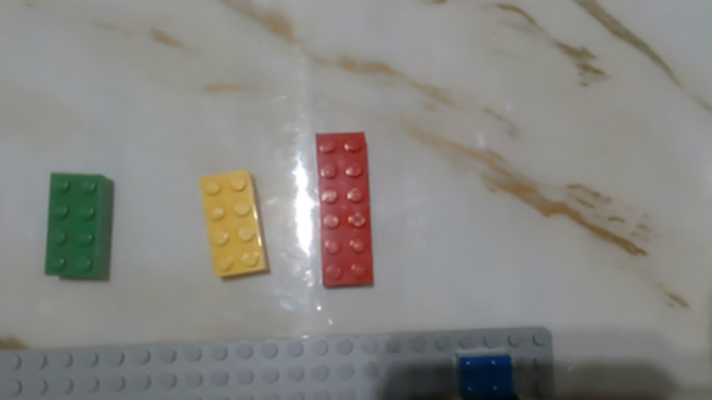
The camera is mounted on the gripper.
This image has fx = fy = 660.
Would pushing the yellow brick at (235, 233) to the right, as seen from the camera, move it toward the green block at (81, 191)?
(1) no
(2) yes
(1)
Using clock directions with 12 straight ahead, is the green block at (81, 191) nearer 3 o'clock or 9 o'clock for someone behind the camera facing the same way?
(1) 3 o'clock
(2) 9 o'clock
(2)
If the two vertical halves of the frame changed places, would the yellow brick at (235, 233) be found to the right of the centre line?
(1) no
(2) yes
(2)
